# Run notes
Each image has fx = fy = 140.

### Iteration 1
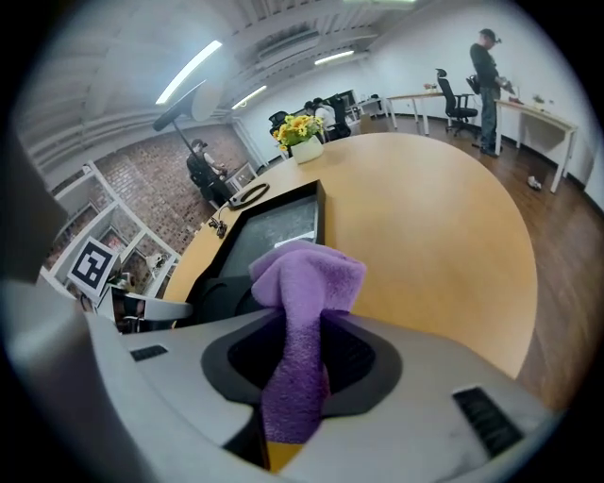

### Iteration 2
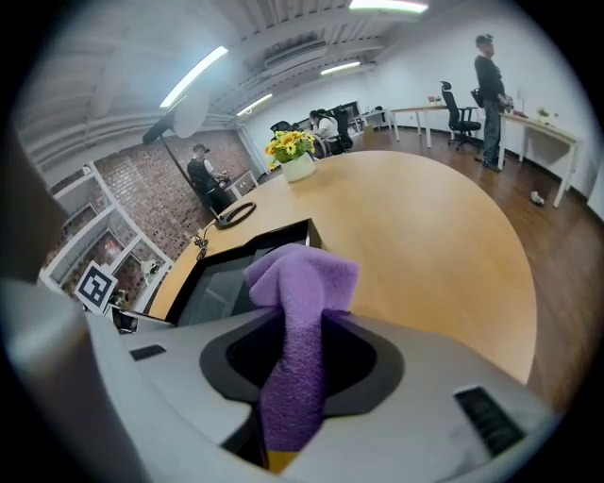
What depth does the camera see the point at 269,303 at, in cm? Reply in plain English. Maybe 9.9 centimeters.
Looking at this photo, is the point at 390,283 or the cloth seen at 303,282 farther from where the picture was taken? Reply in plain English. The point at 390,283 is farther.
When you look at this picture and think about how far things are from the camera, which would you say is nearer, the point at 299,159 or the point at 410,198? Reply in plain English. The point at 410,198 is closer.
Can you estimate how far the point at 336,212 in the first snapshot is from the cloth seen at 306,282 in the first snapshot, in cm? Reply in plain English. It's about 16.3 centimeters.
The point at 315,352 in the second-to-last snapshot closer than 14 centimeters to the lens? Yes.
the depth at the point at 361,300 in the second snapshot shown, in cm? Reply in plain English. Its depth is about 12.9 centimeters.
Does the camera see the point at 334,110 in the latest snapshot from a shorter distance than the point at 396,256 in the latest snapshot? No.
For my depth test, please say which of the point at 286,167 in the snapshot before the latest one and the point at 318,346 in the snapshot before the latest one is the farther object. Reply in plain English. My answer is the point at 286,167 in the snapshot before the latest one.
